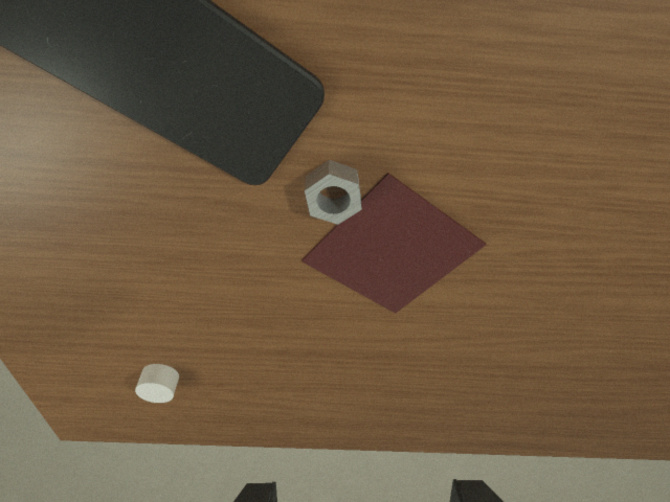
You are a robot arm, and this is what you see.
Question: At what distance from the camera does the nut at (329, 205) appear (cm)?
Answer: The nut at (329, 205) sits about 27.9cm away.

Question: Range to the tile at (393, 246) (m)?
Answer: Roughly 0.309m from the viewpoint.

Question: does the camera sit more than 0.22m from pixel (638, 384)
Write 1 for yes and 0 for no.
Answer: 1

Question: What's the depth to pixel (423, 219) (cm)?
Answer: It's 29.3cm away.

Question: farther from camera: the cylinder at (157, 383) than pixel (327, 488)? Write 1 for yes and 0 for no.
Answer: 0

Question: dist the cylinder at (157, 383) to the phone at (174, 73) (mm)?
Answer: Close to 280mm.

